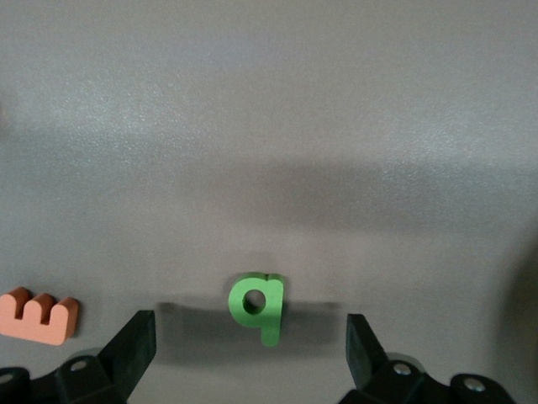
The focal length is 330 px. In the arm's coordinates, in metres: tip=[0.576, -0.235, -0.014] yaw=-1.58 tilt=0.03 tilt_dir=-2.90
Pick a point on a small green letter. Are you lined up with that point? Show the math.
Small green letter: at (266, 316)
Spot straight below the gripper: (251, 328)
Error right in the image ≈ 0.008 m
Error up in the image ≈ 0.014 m
Image right, in the arm's axes = (cos(yaw), sin(yaw)) = (cos(-1.58), sin(-1.58)) = (-0.009, -1.000)
Image up, in the arm's axes = (-sin(yaw), cos(yaw)) = (1.000, -0.009)
Move = error right * image right + error up * image up = 0.008 * (-0.009, -1.000) + 0.014 * (1.000, -0.009) = (0.014, -0.008) m
Goal = tip + move = (0.576, -0.235) + (0.014, -0.008) = (0.590, -0.243) m
Length of the move = sqrt(0.014^2 + (-0.008)^2) = 0.016 m
Lined up (within 0.02 m)? 0.016 < 0.02, so yes
